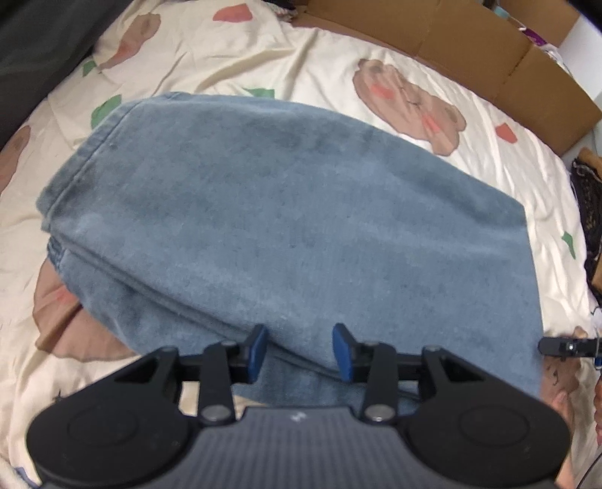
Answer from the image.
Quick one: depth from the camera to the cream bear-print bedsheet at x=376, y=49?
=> approx. 40.0 cm
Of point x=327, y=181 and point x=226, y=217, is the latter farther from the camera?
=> no
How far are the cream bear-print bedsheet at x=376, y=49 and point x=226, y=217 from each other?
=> approx. 47.8 cm
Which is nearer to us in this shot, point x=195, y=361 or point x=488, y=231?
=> point x=195, y=361
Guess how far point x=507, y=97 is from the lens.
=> approx. 40.0 cm
